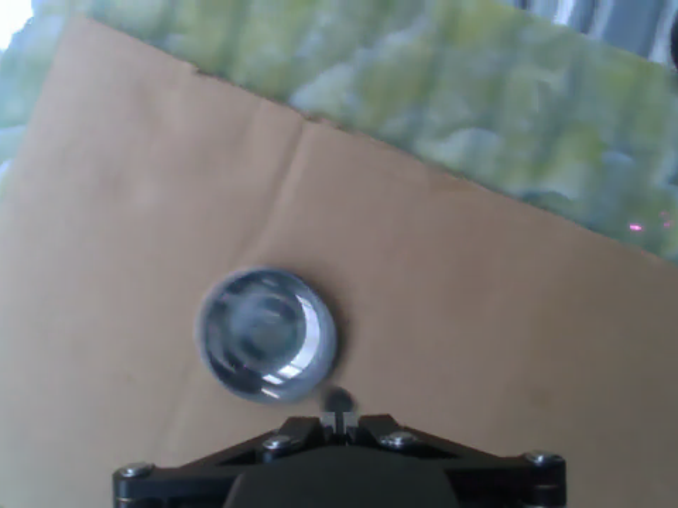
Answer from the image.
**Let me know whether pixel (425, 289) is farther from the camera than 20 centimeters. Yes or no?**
Yes.

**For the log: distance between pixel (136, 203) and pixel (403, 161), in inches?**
My estimate is 6.2 inches.

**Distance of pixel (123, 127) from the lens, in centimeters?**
The camera is 37.3 centimeters from pixel (123, 127).

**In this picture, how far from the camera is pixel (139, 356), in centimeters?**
It's about 38.1 centimeters away.

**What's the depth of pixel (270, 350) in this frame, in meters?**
Approximately 0.380 meters.

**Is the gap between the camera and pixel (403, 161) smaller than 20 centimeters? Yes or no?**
No.

